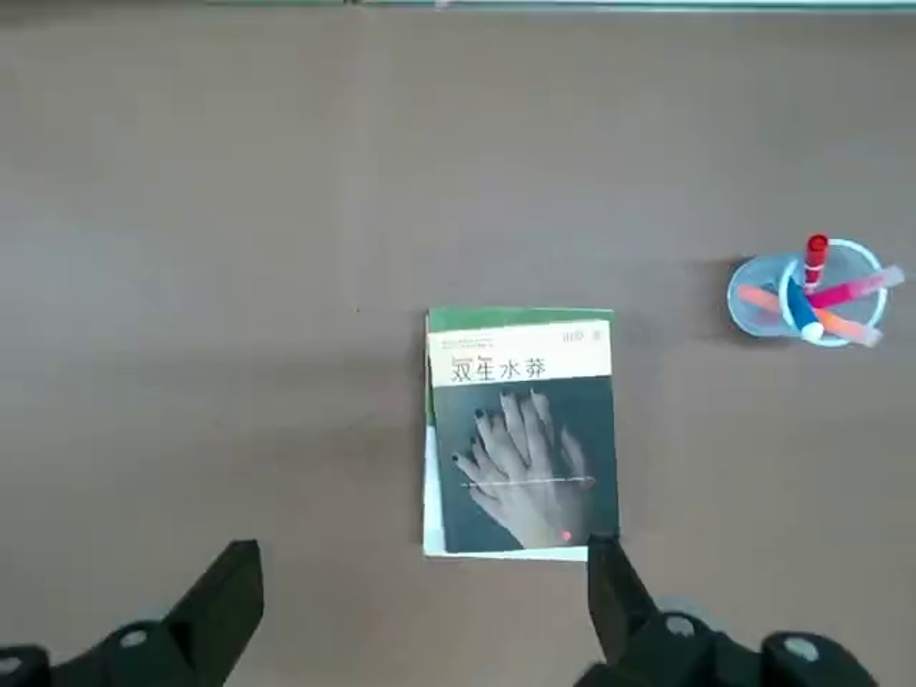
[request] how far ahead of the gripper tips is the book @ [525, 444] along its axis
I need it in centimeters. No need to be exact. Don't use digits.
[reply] Thirty-five centimetres.
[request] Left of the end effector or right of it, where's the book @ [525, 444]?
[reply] Right.
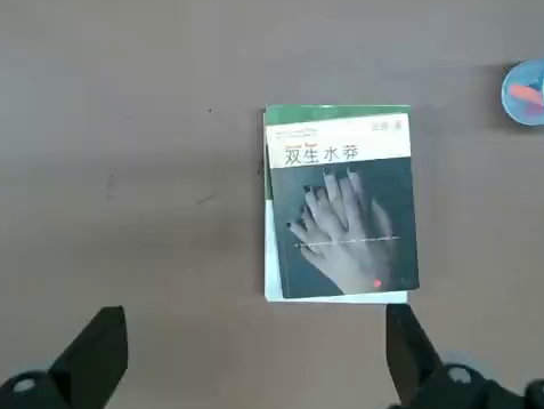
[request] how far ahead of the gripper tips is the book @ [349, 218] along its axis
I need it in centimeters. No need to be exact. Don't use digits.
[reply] Thirty-six centimetres.
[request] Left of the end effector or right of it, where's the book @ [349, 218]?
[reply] Right.
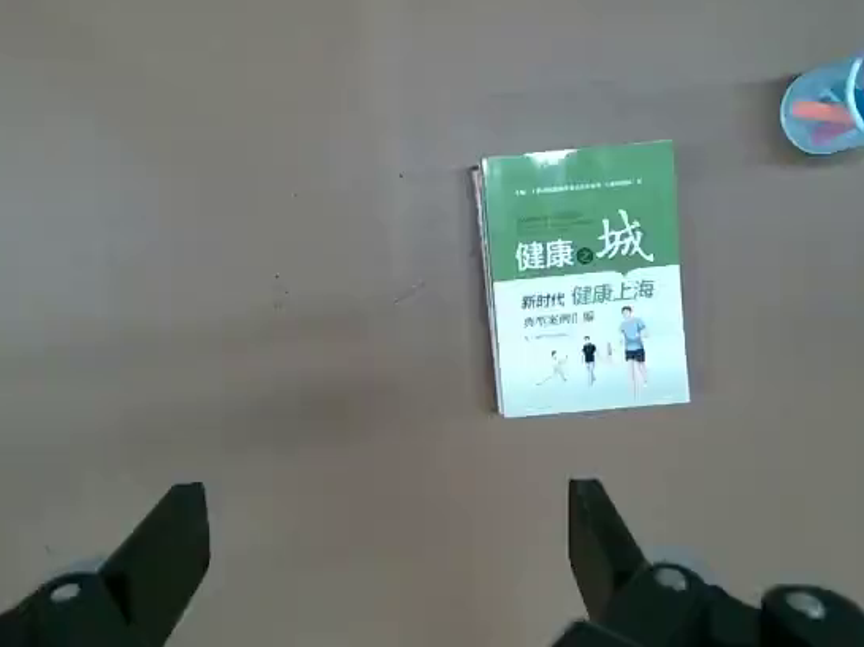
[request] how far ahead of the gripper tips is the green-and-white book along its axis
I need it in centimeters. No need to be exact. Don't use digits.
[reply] Forty-one centimetres.
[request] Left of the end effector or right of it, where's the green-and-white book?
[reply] Right.
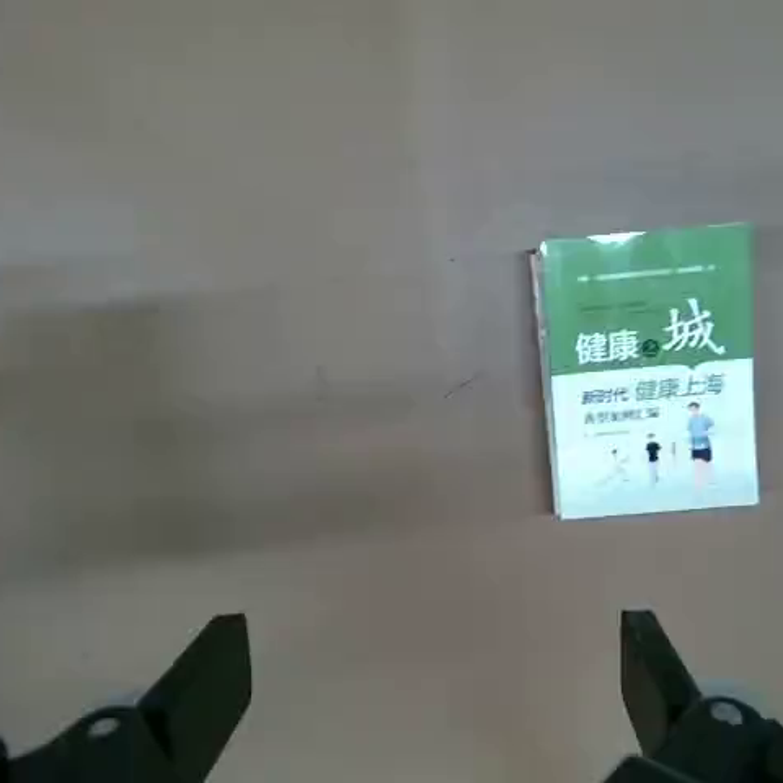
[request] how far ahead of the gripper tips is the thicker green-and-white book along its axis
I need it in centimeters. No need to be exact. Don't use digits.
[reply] Thirty-nine centimetres.
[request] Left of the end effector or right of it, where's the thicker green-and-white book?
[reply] Right.
